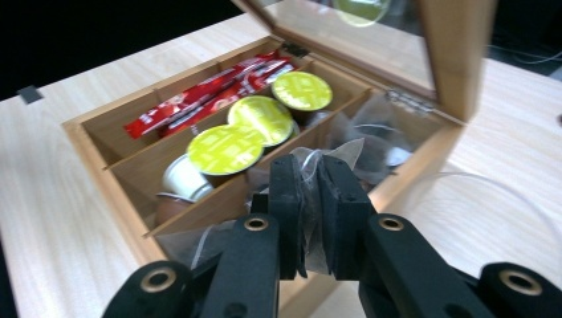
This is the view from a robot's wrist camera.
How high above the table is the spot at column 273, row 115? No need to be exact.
It's 69 millimeters up.
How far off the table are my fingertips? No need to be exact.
I'd estimate 134 millimeters.
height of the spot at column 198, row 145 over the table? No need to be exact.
Its height is 81 millimeters.
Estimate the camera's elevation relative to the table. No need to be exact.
The camera is at 221 millimeters.
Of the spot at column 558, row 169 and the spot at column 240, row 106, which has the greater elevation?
It's the spot at column 240, row 106.
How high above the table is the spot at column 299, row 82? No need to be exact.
Its height is 77 millimeters.
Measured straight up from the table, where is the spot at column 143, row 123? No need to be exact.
Its height is 75 millimeters.
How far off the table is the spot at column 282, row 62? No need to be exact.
Its height is 74 millimeters.
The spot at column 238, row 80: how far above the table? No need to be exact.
Its height is 78 millimeters.
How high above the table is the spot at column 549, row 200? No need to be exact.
Its height is 0 millimeters.
